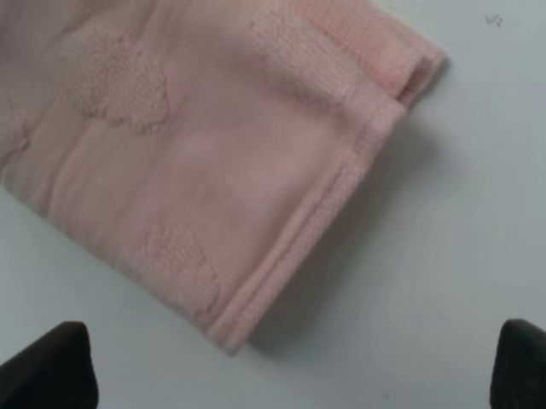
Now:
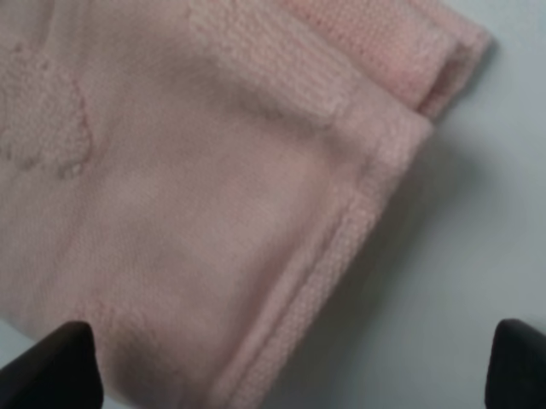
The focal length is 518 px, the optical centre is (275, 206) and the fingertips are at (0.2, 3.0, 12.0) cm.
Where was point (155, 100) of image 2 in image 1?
[219, 82]
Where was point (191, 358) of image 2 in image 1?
[226, 266]
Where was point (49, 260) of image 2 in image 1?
[126, 193]
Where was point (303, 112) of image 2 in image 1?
[324, 94]
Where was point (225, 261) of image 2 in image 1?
[258, 196]
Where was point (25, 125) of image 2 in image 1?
[120, 94]
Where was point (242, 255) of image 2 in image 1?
[271, 193]
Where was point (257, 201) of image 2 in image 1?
[284, 156]
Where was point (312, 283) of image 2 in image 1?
[318, 214]
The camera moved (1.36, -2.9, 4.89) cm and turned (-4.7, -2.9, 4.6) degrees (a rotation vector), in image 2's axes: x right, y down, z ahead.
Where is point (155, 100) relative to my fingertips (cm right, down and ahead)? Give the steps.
In image 1: (219, 82)
Lens distortion: small
Without the rotation = (219, 82) rotated by (4.7, 2.9, -4.6) degrees = (233, 41)
Parallax in x = 233 − 155 = 78 px
Pixels from centre = 233 − 275 = -42 px
Depth = (focal length × move right − pixels from centre × move ahead) ÷ parallax = (518 × 1.36 − (-42) × 4.89) ÷ 78 = (704.48 − (-205.38)) ÷ 78 = 909.86 ÷ 78 = 11.7 cm
Right of the camera = (x − centre x) × depth ÷ focal length = (155 − 275) × 11.7 ÷ 518 = -2.7 cm
Down from the camera = (y − centre y) × depth ÷ focal length = (100 − 206) × 11.7 ÷ 518 = -2.4 cm
From the fingertips = (right, down, depth) − fingertips = (-2.7, -2.4, 11.7) − (0.2, 3.0, 12.0) = (-2.9, -5.4, -0.3) cm
Between the fingers? no
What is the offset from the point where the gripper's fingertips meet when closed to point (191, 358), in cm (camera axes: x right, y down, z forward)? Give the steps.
In image 1: (226, 266)
Lens distortion: small
Without the rotation = (226, 266) rotated by (4.7, 2.9, -4.6) degrees = (256, 226)
Parallax in y = 226 − 358 = -132 px
Pixels from centre = 226 − 206 = 20 px
Depth = (focal length × move down − pixels from centre × move ahead) ÷ parallax = (518 × (-2.9) − 20 × 4.89) ÷ (-132) = (-1502.2 − 97.8) ÷ (-132) = -1600 ÷ (-132) = 12.1 cm
Right of the camera = (x − centre x) × depth ÷ focal length = (191 − 275) × 12.1 ÷ 518 = -2.0 cm
Down from the camera = (y − centre y) × depth ÷ focal length = (358 − 206) × 12.1 ÷ 518 = 3.6 cm
From the fingertips = (right, down, depth) − fingertips = (-2.0, 3.6, 12.1) − (0.2, 3.0, 12.0) = (-2.2, 0.6, 0.1) cm
Between the fingers? maybe
